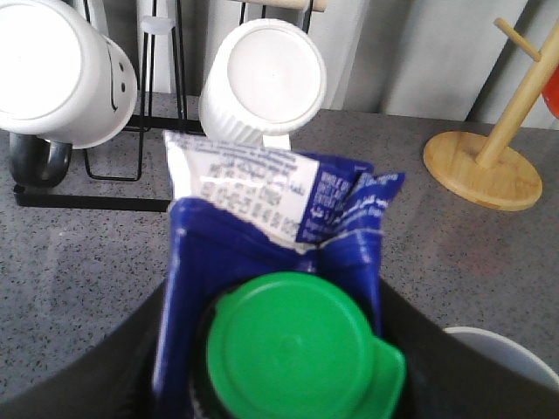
Q1. Camera-to-point <366, 152> range, in mm?
A1. ~489 millimetres

Q2. I wonder if point <476, 361> is further away from the camera than point <423, 158>.
A2. nope

Q3. What's the z-distance of point <48, 403> from the camera, in mm?
A3. ~62 millimetres

Q4. How far is point <269, 287> from where the picture was taken, in mm?
A4. ~82 millimetres

